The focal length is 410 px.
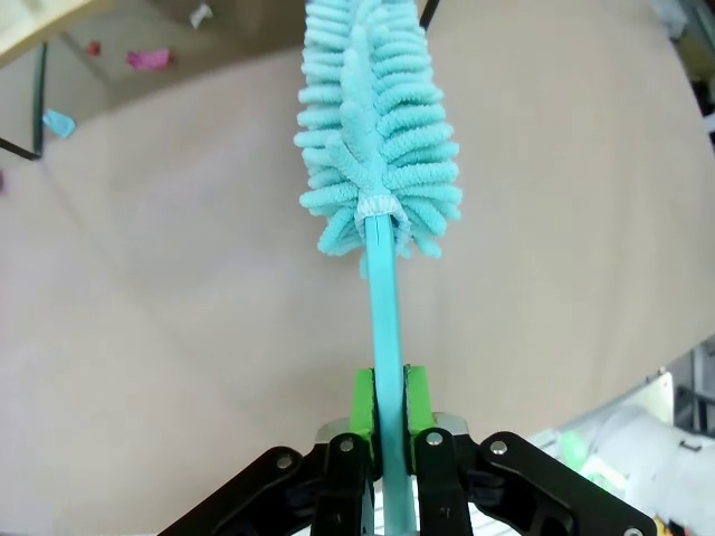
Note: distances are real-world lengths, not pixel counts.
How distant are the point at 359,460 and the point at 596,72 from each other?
1.553 ft

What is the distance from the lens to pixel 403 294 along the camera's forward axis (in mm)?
339

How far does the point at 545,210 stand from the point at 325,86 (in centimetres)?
28.1

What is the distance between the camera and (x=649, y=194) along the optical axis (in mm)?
372

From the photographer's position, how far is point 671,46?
0.39 m

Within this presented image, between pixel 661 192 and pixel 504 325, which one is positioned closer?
pixel 504 325

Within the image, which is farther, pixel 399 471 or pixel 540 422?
pixel 540 422

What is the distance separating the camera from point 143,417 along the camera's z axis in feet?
1.02

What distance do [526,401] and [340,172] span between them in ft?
1.00

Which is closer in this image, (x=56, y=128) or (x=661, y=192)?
(x=56, y=128)

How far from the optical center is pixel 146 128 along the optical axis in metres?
0.32

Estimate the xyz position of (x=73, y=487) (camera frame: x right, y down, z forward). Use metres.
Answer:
(-0.297, 0.219, 0.300)

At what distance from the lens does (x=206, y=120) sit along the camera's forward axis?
1.063 feet

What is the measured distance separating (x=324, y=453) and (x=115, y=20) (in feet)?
1.51

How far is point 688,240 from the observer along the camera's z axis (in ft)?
1.24

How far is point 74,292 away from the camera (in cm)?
30.7

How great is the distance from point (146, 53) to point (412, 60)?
31.6 cm

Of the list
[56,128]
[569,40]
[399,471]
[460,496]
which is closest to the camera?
[460,496]

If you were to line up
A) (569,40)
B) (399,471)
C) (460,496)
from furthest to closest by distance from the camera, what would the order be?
(569,40), (399,471), (460,496)

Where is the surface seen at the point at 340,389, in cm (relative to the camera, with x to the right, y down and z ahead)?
(-1.8, 9.6, 33.1)

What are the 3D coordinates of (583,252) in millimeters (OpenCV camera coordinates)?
(220, -22, 359)

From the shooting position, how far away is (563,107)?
36.1 centimetres
